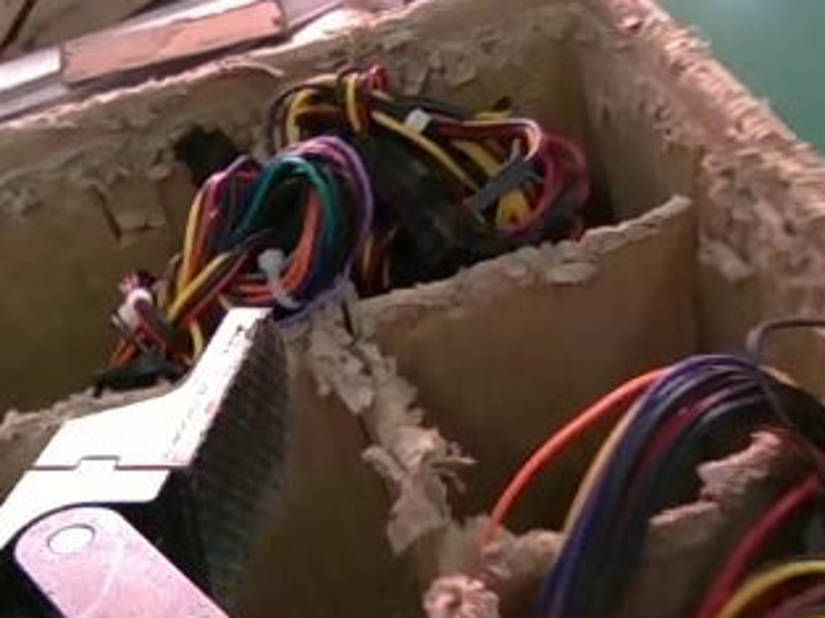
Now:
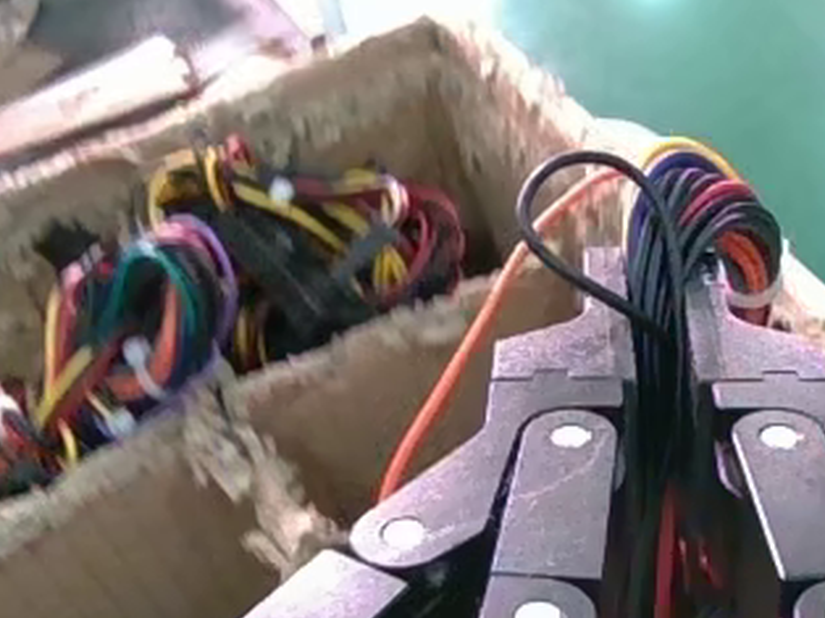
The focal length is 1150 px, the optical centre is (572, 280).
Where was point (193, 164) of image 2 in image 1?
[334, 83]
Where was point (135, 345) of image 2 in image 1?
[270, 253]
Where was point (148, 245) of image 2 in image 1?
[295, 155]
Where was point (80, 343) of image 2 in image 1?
[217, 245]
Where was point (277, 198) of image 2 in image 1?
[411, 127]
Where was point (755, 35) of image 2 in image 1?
out of view
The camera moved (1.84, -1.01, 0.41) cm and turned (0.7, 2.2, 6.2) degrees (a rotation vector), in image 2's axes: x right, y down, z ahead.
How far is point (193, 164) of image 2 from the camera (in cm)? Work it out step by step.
In image 1: (334, 83)
Lens distortion: small
With the camera's turn undone = (334, 83) rotated by (-0.7, -2.2, -6.2) degrees = (269, 125)
Disparity in x = 269 - 193 = 76 px
Pixels from centre = 269 - 572 = -303 px
Depth = (focal length × move right - pixels from centre × move ahead) / disparity = (1150 × 1.84 - (-303) × 0.41) / 76 = (2116 - (-124.23)) / 76 = 2240.23 / 76 = 29.5 cm
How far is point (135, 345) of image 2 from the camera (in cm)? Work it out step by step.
In image 1: (270, 253)
Lens distortion: small
With the camera's turn undone = (270, 253) rotated by (-0.7, -2.2, -6.2) degrees = (222, 302)
Disparity in x = 222 - 135 = 87 px
Pixels from centre = 222 - 572 = -350 px
Depth = (focal length × move right - pixels from centre × move ahead) / disparity = (1150 × 1.84 - (-350) × 0.41) / 87 = (2116 - (-143.5)) / 87 = 2259.5 / 87 = 26.0 cm
